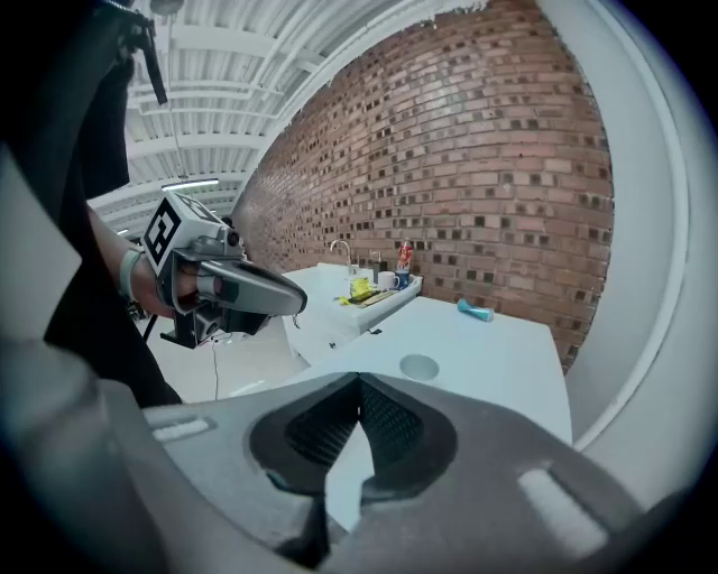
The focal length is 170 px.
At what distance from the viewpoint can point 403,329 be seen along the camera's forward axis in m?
0.576

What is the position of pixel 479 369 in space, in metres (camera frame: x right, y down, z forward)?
(0.306, 0.209, 0.358)

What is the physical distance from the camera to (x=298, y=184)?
1.536m

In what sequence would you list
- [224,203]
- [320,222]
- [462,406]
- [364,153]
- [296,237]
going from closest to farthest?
[462,406] → [364,153] → [320,222] → [296,237] → [224,203]

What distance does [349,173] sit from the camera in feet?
3.464

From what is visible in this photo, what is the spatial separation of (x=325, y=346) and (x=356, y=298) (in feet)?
1.158

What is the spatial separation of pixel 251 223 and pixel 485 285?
417.1 centimetres

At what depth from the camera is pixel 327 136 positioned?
108.7cm

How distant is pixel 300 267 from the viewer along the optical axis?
195.3 centimetres

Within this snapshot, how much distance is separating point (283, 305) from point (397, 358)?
0.380m

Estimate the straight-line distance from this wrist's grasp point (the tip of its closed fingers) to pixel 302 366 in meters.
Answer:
1.553

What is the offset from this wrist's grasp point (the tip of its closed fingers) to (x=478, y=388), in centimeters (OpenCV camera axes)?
(27.6, 17.6, 20.0)

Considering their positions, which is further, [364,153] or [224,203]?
[224,203]

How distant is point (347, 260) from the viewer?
1.319 m

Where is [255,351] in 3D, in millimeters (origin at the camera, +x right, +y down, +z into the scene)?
(-1137, 687, 1600)

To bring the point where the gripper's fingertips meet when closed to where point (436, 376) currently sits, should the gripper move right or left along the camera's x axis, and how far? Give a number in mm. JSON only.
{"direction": "right", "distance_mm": 145}

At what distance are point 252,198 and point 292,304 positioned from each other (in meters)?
3.881

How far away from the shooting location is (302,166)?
142.1 centimetres

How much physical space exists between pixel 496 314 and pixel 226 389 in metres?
1.956

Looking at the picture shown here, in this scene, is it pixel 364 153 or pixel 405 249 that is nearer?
pixel 405 249

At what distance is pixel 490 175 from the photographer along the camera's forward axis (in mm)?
528

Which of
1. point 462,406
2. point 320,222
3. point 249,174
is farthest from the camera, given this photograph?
point 249,174

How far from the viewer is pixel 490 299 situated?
2.214ft

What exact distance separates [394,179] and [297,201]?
1.201m

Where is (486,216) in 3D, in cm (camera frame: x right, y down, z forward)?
(54.1, -30.7, 59.9)

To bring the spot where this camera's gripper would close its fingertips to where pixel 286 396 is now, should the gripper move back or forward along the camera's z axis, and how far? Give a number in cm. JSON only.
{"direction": "back", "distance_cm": 3.7}
